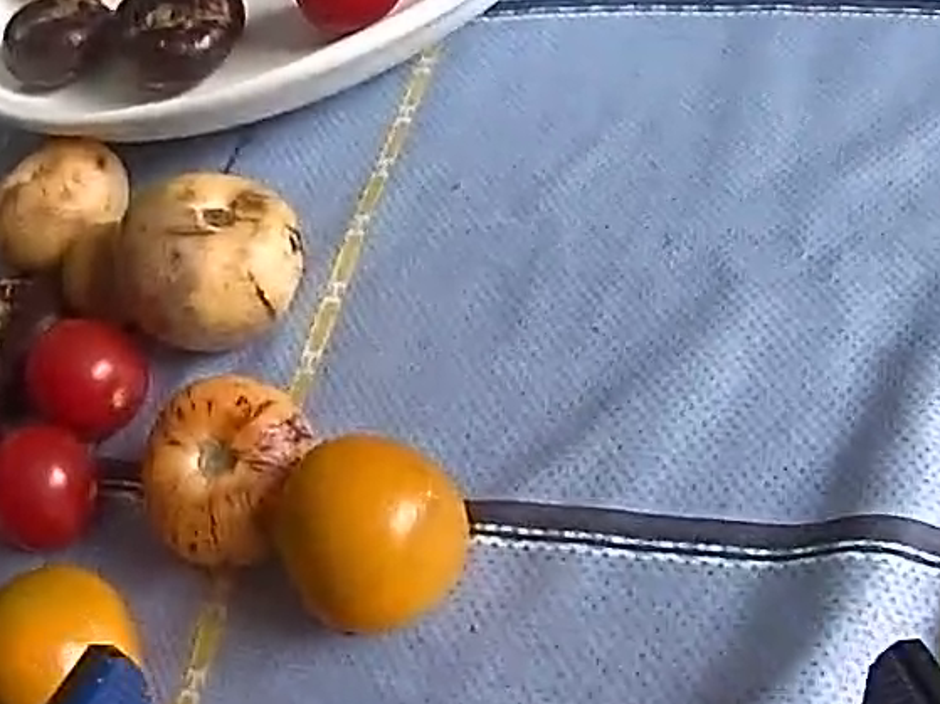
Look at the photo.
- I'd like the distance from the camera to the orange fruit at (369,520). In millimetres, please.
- That's 186 millimetres.
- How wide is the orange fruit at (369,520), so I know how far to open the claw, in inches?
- Just about 1.4 inches.
